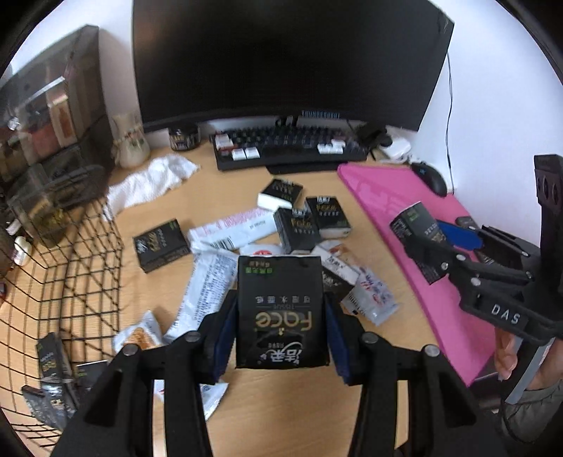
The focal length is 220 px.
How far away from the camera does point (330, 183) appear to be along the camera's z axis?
1.189 ft

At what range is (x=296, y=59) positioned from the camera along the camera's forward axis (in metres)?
0.224

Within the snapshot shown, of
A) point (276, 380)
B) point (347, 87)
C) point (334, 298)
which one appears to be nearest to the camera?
point (334, 298)

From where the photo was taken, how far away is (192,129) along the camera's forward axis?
36.1cm

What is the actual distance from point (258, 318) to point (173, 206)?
0.251 m

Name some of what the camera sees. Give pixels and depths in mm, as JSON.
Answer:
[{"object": "keyboard", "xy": [282, 148], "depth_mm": 374}]

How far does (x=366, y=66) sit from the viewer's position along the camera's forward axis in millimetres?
247

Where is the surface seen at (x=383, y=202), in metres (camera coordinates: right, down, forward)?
(0.183, -0.066, 0.345)

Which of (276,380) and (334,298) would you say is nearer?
(334,298)

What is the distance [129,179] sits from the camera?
26.7 cm

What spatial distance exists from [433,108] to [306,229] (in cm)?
46.9

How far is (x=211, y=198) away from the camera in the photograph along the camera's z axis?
30.8cm

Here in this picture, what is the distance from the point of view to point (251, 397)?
0.514 feet

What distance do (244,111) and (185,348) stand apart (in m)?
0.305

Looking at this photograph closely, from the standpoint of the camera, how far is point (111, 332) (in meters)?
0.167

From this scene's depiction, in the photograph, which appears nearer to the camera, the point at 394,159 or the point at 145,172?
the point at 145,172

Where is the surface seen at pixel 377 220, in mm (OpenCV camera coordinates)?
(154, -30, 313)

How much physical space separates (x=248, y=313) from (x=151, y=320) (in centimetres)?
13.1
